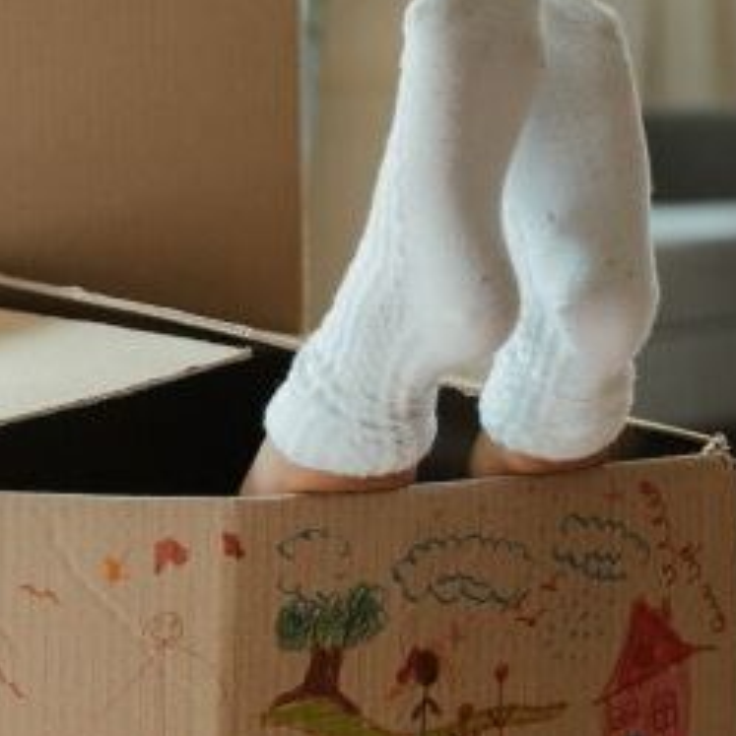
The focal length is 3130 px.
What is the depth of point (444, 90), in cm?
128.1
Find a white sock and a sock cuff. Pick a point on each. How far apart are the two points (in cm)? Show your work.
White sock: at (577, 243), depth ≈ 133.3 cm
Sock cuff: at (557, 412), depth ≈ 135.7 cm
Offset in the image plane ≈ 7.2 cm
Depth offset = 135.7 - 133.3 = 2.4 cm
Total distance = sqrt(offset in the image plane^2 + depth offset^2) = sqrt(7.2^2 + 2.4^2) = 7.6 cm
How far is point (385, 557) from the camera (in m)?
1.33
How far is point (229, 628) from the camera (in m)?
1.30
